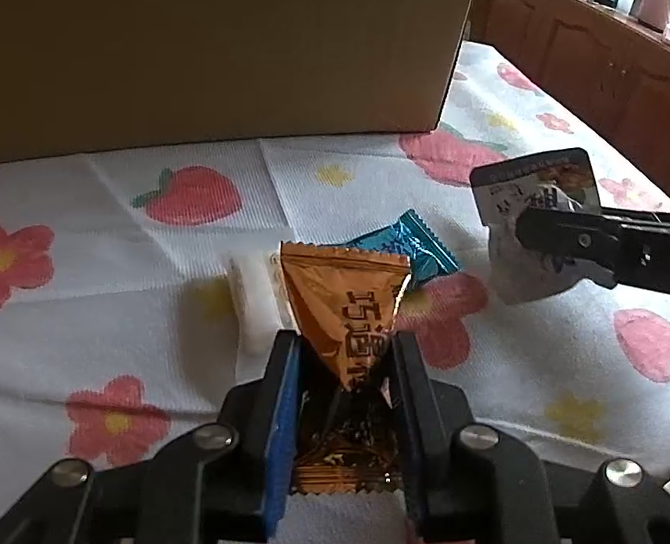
Distance between point (508, 341) and point (132, 188) please
(in centimeters) Around 18.6 centimeters.
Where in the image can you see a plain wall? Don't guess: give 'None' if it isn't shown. None
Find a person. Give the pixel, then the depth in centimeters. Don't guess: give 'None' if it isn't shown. None
Where along the depth axis is the pouch near (534, 196), counting from the camera? (in centimeters)
Don't guess: give 'None' if it isn't shown. Around 20.3 centimeters.
